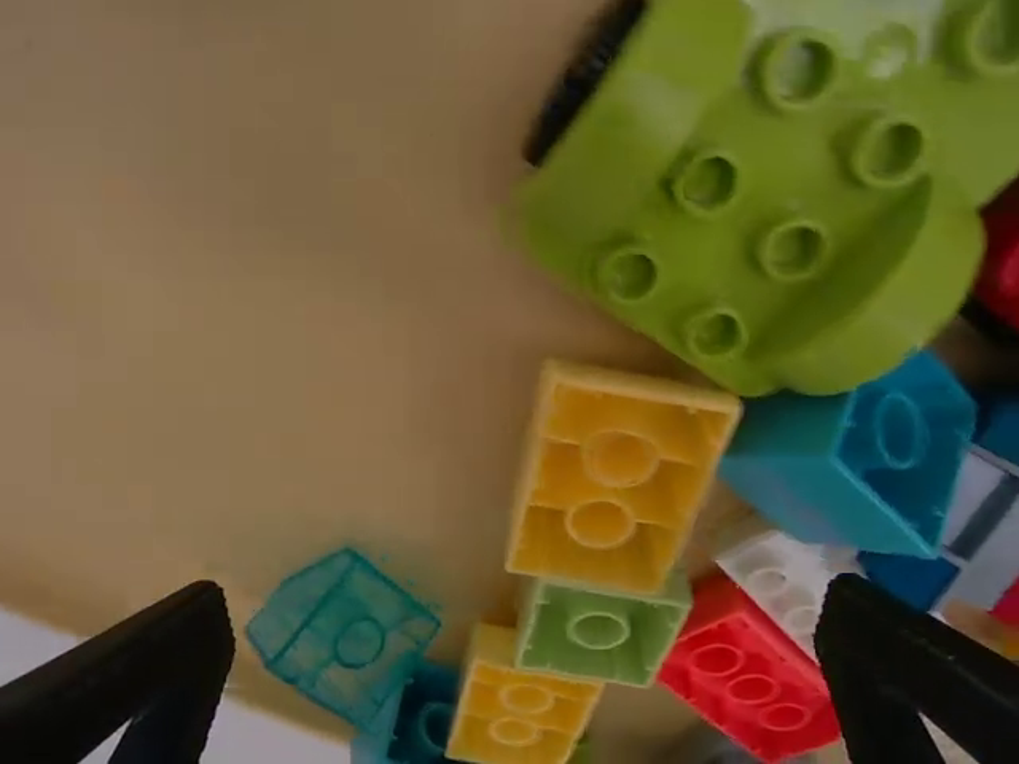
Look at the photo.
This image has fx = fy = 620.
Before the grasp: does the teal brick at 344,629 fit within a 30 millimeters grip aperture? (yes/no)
No.
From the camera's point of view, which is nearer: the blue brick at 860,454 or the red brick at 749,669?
The blue brick.
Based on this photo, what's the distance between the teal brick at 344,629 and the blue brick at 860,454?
128 millimeters.
